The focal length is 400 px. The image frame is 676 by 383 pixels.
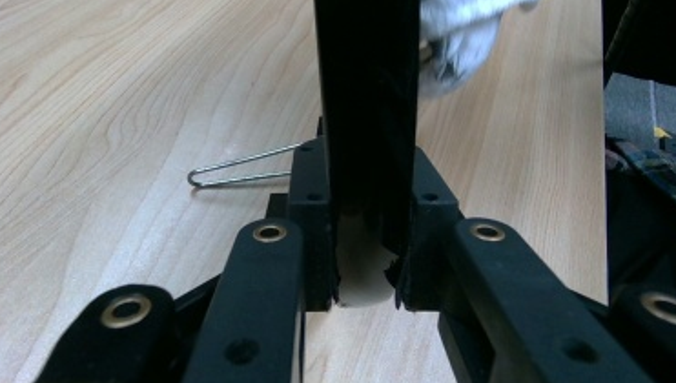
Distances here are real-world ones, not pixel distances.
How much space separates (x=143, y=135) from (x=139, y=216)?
0.053 m

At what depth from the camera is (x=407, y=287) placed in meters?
0.091

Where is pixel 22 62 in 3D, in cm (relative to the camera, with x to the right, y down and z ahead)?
(-19.6, -8.0, 23.7)

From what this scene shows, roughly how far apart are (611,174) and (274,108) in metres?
0.265

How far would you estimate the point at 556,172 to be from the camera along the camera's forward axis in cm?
25.8

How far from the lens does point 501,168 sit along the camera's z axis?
252mm

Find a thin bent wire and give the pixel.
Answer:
(243,170)

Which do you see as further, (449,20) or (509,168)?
(509,168)

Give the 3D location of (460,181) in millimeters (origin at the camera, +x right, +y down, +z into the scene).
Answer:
(74, -6, 241)

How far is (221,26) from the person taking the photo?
28.7 cm

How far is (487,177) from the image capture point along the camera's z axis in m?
0.246

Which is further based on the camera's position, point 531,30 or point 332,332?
point 531,30

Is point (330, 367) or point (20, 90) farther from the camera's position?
point (20, 90)

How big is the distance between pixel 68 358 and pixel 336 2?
0.065 meters

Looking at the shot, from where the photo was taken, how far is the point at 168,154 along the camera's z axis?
0.711 feet

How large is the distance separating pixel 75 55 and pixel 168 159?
0.108 meters

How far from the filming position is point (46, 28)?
0.257m

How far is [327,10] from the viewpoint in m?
0.066
